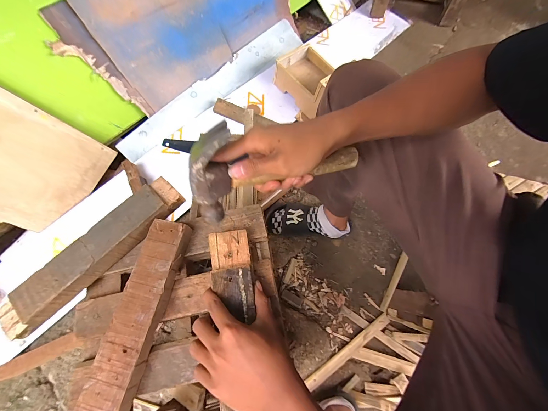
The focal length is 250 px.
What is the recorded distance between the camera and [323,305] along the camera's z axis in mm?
758

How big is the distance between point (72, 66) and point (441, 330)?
42.55 inches

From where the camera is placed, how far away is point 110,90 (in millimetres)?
779

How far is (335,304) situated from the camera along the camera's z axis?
0.76 meters

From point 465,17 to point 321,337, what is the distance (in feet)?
4.86

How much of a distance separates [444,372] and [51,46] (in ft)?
3.68

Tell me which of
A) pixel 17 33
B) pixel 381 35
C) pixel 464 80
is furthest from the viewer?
pixel 381 35

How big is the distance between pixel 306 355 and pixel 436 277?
1.519 ft

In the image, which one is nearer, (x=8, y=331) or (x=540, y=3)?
(x=8, y=331)

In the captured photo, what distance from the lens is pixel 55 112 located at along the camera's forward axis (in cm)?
73.5

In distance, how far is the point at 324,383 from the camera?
2.174 feet

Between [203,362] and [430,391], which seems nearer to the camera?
[203,362]

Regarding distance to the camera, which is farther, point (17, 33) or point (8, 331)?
point (17, 33)

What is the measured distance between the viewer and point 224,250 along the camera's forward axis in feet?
1.24

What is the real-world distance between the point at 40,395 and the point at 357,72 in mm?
1066

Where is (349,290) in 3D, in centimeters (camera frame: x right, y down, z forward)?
(23.6, 26.6, 77.7)

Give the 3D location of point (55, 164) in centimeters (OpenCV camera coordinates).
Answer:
(-63.7, -12.0, 72.2)

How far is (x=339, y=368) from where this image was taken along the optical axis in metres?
0.68

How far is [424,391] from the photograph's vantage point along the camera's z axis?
0.34m

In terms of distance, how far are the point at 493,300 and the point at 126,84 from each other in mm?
1031

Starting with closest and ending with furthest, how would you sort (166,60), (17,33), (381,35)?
(17,33)
(166,60)
(381,35)

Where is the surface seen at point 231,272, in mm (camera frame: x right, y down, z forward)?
(-61, 96, 350)

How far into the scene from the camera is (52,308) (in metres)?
0.36
